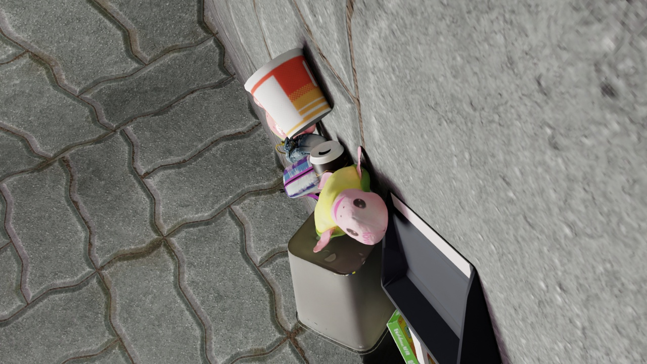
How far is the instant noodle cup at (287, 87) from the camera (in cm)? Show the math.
Opposite edges: (269, 61), (314, 125)
Actual size ≈ 14.2 cm
Size in the image = √((314 - 269)² + (125 - 61)²) = 78 px
Focal length ≈ 460 px
Distance = focal length · actual size / size in the image = 460 · 14.2 / 78 = 83.7 cm
